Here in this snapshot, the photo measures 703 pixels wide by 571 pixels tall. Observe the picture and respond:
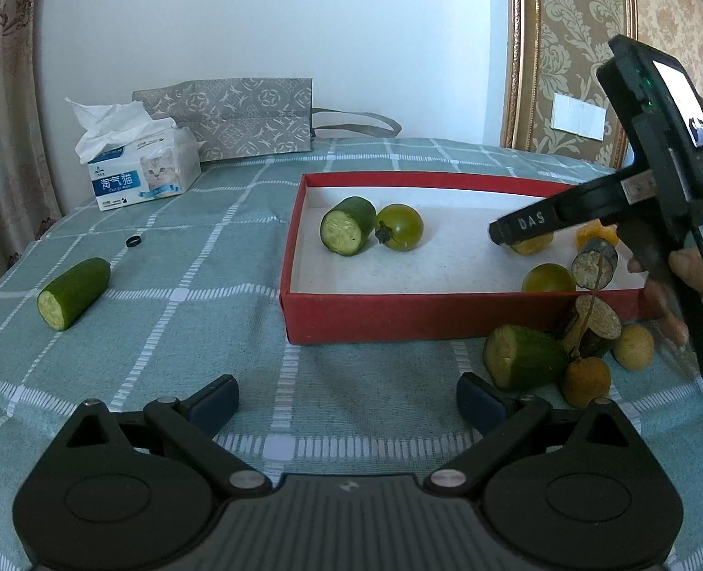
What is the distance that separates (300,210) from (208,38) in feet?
2.23

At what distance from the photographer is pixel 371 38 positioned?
24.50 inches

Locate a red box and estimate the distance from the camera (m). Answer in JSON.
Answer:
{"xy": [380, 319], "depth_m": 0.167}

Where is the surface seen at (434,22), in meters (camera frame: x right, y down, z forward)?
(0.190, -0.602, 0.596)

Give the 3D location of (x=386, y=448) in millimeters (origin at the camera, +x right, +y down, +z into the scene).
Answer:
(15, 67, 129)

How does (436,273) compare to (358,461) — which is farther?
(436,273)

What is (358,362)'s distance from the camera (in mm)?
169

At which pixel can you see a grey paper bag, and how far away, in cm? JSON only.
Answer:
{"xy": [241, 115], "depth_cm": 44.7}

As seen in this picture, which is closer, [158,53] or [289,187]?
[289,187]

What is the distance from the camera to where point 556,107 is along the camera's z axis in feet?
2.02

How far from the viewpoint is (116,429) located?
0.07 metres

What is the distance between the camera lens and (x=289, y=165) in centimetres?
44.7

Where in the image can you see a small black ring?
(133, 242)

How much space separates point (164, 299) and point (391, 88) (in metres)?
0.70

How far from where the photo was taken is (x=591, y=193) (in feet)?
0.46

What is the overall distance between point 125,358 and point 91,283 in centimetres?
8.3

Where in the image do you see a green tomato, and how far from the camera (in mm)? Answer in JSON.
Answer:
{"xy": [400, 227], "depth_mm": 236}

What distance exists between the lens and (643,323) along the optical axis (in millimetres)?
188

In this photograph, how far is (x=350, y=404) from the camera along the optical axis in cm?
14.8

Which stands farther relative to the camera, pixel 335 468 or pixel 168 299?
pixel 168 299

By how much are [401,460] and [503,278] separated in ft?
0.51

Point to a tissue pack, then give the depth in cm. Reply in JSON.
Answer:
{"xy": [140, 174], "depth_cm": 34.3}
